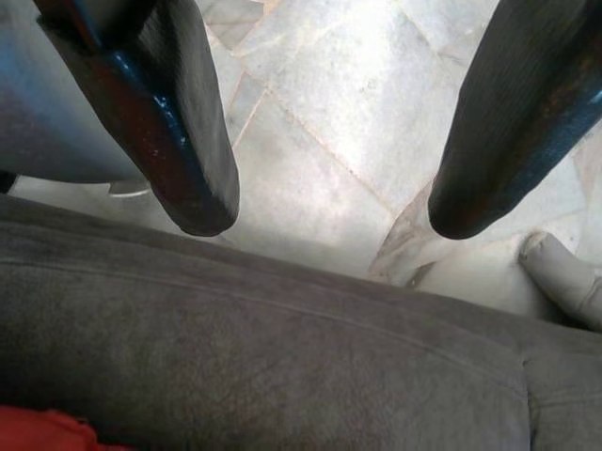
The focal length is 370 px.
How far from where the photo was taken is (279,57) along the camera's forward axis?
0.623 m

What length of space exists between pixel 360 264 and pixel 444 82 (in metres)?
0.373

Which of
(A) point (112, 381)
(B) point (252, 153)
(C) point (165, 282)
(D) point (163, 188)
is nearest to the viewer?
(D) point (163, 188)

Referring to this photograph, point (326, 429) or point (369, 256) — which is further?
point (369, 256)

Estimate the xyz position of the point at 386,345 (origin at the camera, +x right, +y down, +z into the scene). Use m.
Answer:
(0.061, 0.087, 0.277)

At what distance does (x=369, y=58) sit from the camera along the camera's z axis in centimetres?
65.5

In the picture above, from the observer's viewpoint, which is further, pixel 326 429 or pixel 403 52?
pixel 403 52

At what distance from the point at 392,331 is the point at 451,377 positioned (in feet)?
0.179

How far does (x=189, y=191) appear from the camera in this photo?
0.069 meters

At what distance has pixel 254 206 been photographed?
63.2cm

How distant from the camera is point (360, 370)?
0.258m

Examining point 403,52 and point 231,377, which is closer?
point 231,377

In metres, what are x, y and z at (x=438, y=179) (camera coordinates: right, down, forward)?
(0.033, -0.012, 0.092)

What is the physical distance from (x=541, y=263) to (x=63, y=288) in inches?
30.38

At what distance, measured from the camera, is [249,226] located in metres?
0.633

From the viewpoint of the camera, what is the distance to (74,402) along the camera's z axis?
0.199 meters

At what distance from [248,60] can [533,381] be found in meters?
0.583

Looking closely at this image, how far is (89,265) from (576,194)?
2.896 ft

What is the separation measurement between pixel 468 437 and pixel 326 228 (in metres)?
0.432

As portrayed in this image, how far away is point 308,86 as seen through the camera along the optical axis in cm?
63.6

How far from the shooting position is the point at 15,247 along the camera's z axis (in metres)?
0.227

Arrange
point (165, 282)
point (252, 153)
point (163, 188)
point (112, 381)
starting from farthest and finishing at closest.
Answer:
point (252, 153) > point (165, 282) > point (112, 381) > point (163, 188)

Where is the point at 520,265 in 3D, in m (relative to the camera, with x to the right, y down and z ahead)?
(0.437, 0.073, 0.746)
